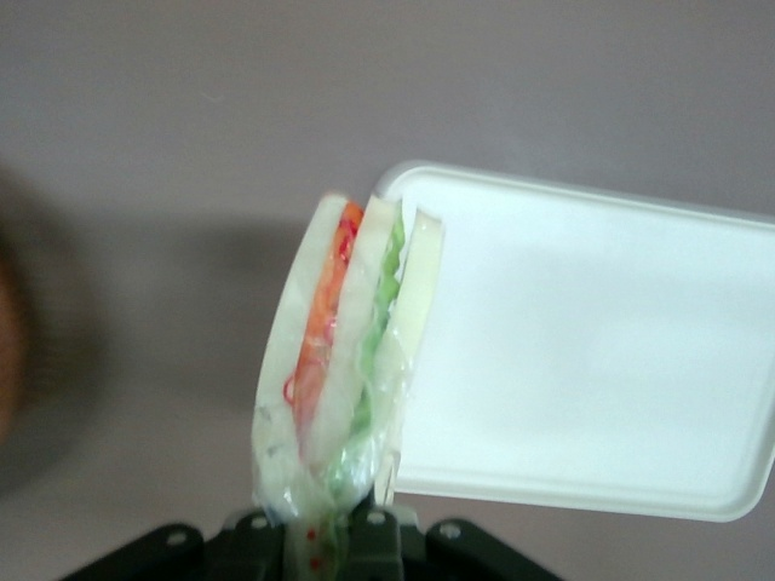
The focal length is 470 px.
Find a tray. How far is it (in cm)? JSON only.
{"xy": [606, 362], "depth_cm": 39.6}
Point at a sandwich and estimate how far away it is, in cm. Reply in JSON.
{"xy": [345, 362], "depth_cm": 13.6}
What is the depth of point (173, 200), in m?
0.348
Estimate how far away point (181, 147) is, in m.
0.342
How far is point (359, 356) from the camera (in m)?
0.137
